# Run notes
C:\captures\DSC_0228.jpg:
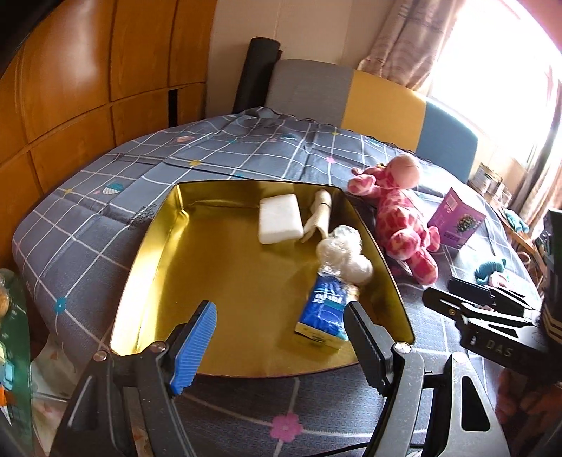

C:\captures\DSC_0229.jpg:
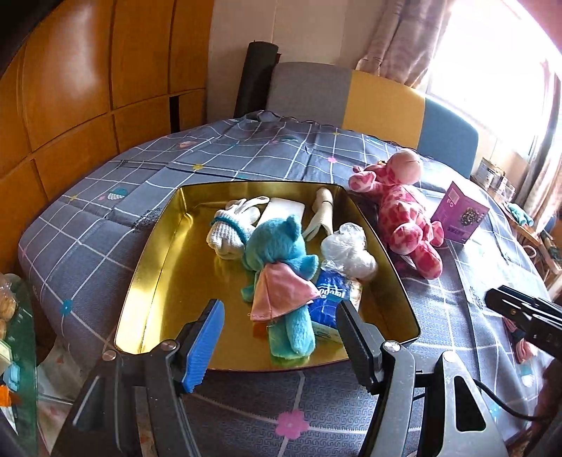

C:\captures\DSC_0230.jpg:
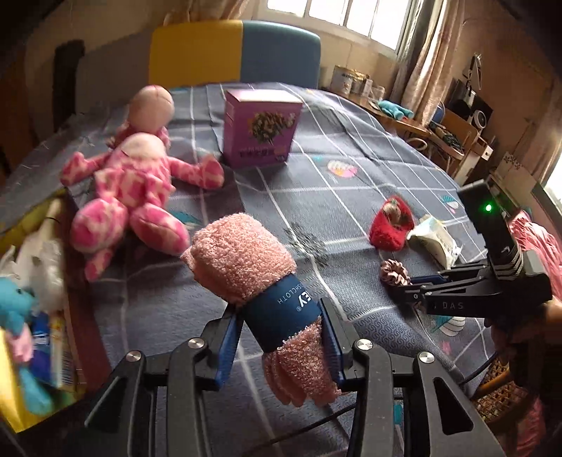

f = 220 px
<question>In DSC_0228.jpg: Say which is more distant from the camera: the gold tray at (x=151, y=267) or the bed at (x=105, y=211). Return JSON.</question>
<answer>{"result": "bed"}</answer>
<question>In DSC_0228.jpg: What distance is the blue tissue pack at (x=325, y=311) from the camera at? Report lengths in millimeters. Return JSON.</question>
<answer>{"result_mm": 204}</answer>
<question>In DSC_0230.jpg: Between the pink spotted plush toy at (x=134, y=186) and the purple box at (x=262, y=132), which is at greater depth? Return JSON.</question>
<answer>{"result": "purple box"}</answer>
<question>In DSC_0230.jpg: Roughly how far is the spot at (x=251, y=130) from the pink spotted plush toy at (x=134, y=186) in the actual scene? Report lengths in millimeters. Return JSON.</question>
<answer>{"result_mm": 179}</answer>
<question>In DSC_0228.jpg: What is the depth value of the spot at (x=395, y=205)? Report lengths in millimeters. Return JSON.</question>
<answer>{"result_mm": 292}</answer>
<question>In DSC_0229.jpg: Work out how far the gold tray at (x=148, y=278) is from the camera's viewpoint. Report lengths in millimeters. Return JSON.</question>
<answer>{"result_mm": 211}</answer>
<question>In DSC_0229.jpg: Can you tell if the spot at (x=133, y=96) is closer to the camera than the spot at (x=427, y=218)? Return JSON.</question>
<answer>{"result": false}</answer>
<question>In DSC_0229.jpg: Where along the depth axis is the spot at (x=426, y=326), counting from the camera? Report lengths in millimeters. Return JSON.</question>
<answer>{"result_mm": 218}</answer>
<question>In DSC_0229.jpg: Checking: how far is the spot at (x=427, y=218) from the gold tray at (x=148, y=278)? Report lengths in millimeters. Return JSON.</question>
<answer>{"result_mm": 394}</answer>
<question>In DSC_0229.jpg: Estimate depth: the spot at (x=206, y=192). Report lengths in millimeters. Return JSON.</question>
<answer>{"result_mm": 335}</answer>
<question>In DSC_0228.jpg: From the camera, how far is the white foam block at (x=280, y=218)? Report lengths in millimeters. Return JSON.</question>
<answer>{"result_mm": 297}</answer>
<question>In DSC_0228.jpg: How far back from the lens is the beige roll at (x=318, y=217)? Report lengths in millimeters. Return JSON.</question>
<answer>{"result_mm": 291}</answer>
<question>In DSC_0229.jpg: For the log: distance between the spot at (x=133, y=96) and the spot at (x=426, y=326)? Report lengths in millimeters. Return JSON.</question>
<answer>{"result_mm": 1171}</answer>
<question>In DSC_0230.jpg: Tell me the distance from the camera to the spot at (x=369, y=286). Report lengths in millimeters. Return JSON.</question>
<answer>{"result_mm": 223}</answer>
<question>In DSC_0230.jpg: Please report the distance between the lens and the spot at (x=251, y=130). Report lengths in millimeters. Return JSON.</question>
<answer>{"result_mm": 272}</answer>
